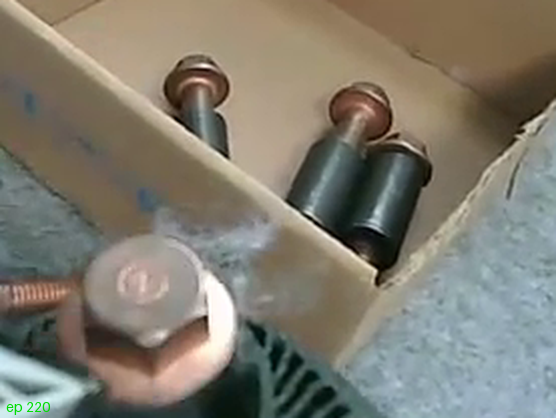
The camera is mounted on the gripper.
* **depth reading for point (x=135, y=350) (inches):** 4.1
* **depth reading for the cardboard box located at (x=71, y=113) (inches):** 9.0
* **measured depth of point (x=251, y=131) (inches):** 11.3
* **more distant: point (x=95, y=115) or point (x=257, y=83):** point (x=257, y=83)
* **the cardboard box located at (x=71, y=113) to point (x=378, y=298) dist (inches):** 3.6
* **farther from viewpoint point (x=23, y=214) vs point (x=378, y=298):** point (x=23, y=214)
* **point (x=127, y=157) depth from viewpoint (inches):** 8.7
